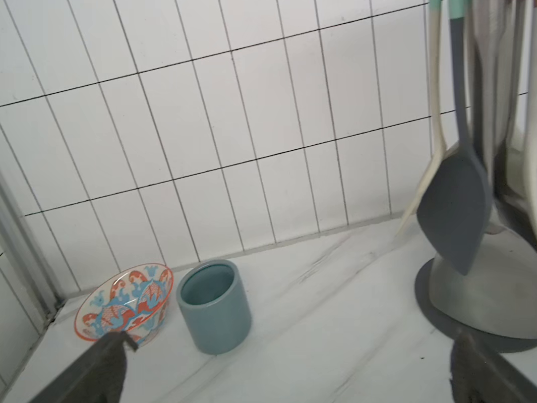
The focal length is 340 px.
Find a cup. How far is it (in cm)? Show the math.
Pixel: (215, 305)
Endpoints: (183, 317), (247, 297)
Span in the image = sqrt((247 - 183)**2 + (317 - 297)**2) = 67 px
Physical span ~ 7.2 cm
Distance from the camera = focal length * physical span / span in the image = 340 * 7.2 / 67 = 36.5 cm
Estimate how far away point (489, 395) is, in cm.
7.4
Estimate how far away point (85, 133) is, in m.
0.50
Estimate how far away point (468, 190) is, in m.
0.30
